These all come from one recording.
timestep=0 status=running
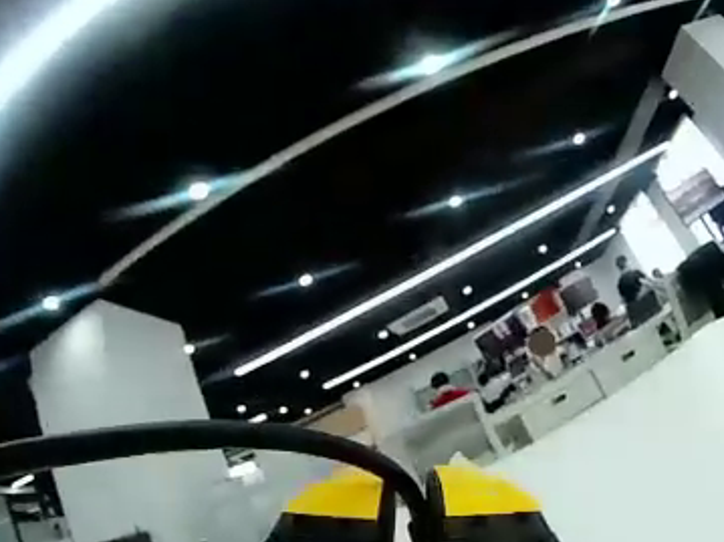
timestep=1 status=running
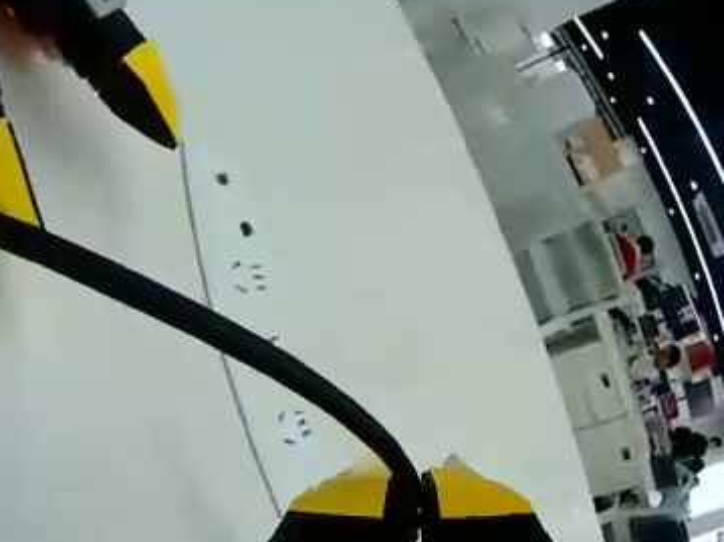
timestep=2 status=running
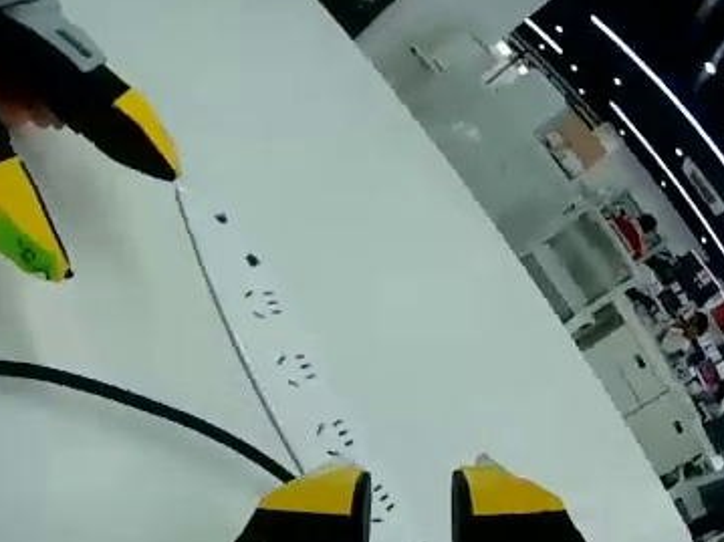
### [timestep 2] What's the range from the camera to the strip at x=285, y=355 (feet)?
about 0.8 ft

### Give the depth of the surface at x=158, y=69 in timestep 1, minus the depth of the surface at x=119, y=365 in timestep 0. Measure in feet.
-7.9 ft

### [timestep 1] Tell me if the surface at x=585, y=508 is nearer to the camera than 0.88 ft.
no

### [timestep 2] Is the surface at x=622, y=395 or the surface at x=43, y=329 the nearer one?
the surface at x=43, y=329

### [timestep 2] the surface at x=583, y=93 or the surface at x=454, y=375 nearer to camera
the surface at x=454, y=375

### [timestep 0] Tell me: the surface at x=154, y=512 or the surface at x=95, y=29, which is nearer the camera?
the surface at x=95, y=29

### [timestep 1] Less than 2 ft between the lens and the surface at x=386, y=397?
yes

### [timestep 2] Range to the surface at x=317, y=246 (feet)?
about 1.1 ft

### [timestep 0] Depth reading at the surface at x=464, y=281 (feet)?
about 16.2 ft

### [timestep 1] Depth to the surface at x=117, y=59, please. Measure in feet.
about 0.4 ft

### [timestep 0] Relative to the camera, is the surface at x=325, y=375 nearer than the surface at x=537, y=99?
no

